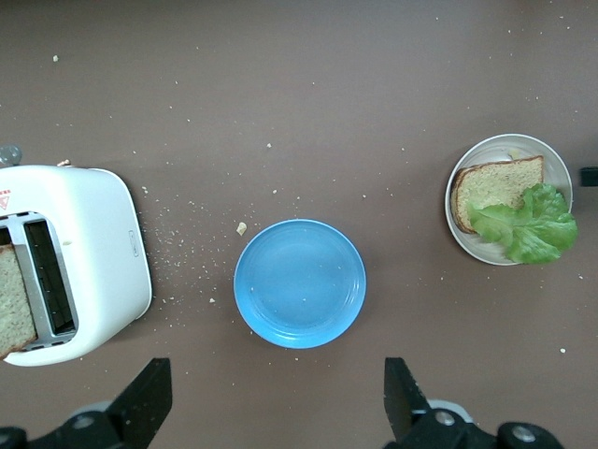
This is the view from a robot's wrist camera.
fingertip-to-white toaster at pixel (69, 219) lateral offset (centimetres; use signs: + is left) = 24.0
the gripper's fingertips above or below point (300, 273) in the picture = below
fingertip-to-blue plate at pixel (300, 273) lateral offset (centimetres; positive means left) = -0.7
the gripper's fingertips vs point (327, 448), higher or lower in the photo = higher
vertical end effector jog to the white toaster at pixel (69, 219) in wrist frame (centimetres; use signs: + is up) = 5.2
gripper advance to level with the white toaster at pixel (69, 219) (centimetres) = 22.6
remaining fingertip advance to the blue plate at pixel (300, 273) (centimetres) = 39.2
